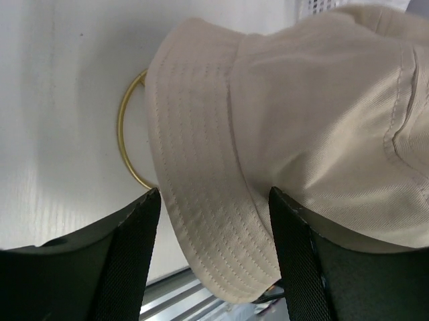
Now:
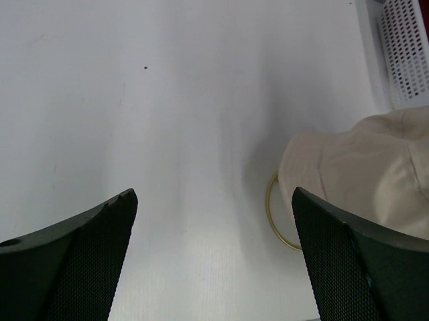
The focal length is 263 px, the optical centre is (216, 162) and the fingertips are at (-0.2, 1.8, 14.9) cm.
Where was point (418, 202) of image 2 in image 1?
[383, 156]
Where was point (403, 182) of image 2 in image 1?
[380, 121]
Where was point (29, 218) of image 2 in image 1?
out of view
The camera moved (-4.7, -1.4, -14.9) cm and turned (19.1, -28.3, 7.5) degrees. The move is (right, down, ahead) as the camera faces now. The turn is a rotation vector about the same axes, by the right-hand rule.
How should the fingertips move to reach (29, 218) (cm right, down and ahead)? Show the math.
Match in image 1: out of view, so can't triangulate
Estimated depth ≈ 27.8 cm
Right of the camera ≈ -20.1 cm
Down from the camera ≈ 6.0 cm
From the fingertips = (right, down, depth) - fingertips = (-20.1, 6.0, 27.8) - (-0.2, 1.8, 14.9) = (-19.9, 4.2, 12.9) cm
Between the fingers? no
